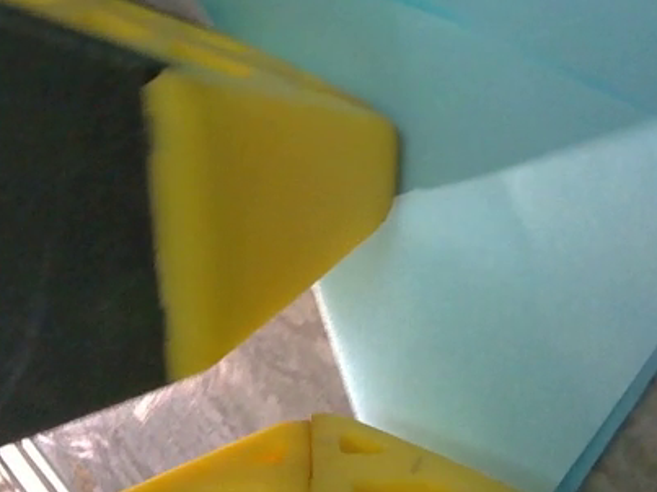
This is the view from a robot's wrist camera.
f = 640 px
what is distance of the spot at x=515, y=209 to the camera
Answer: 8 centimeters
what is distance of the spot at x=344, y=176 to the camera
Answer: 8 centimeters
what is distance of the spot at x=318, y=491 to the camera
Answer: 7 centimeters
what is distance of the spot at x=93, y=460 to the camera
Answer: 21 centimeters
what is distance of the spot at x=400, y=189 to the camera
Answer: 9 centimeters
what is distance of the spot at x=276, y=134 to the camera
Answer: 7 centimeters
